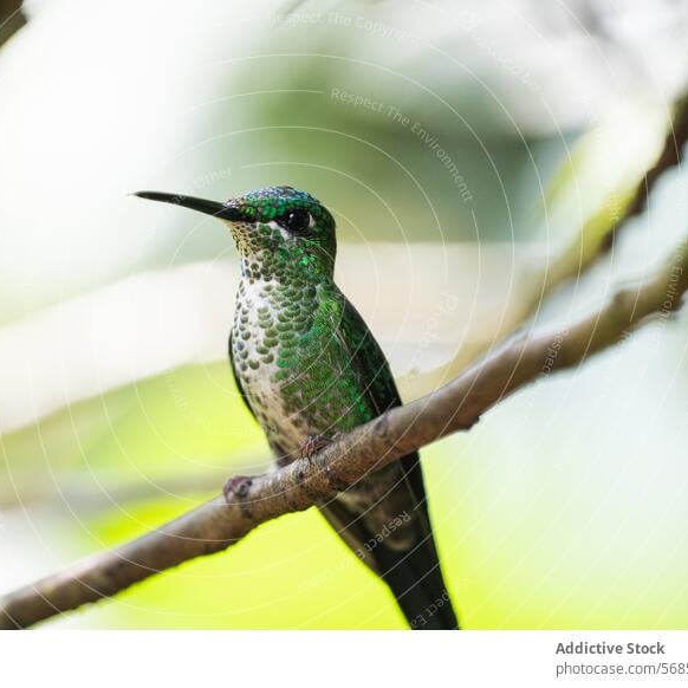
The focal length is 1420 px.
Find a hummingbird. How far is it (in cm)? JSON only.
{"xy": [323, 384], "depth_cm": 26.4}
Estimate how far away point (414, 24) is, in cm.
28.3
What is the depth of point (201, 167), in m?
0.277
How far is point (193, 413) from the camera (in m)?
0.280
